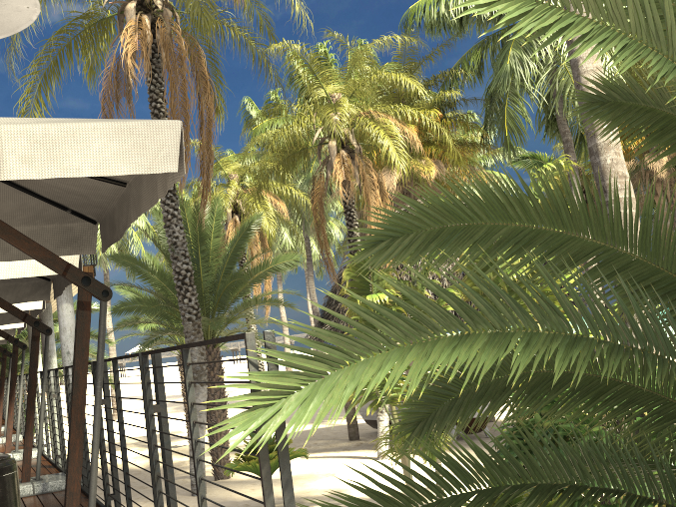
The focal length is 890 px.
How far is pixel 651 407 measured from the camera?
3.73 meters

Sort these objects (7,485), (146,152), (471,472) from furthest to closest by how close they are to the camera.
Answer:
(146,152) → (471,472) → (7,485)

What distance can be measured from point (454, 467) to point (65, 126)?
193 centimetres

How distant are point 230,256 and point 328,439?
8.38 m

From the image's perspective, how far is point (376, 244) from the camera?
160 inches

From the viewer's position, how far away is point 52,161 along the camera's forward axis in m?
3.27

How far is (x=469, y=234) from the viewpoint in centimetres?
383

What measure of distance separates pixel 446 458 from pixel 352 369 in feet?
2.93

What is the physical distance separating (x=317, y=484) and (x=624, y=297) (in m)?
12.8

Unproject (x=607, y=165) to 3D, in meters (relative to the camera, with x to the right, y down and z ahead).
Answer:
(3.04, -1.00, 10.06)

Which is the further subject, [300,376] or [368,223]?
[368,223]

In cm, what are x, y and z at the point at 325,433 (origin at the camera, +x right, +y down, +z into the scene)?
(-40, 550, 2707)

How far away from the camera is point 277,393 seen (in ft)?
8.42

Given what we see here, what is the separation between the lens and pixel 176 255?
58.4 ft

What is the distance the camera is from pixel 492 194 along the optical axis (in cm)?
379

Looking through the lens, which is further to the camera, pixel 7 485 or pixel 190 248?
pixel 190 248

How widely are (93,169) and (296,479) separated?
1565 cm

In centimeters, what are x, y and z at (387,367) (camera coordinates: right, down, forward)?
(14, 32, 251)

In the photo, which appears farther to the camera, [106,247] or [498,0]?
[106,247]

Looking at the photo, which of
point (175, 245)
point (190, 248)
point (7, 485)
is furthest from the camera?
point (190, 248)

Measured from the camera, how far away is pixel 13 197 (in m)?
5.12

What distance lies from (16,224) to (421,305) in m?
3.55

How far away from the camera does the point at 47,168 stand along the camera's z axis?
326 cm
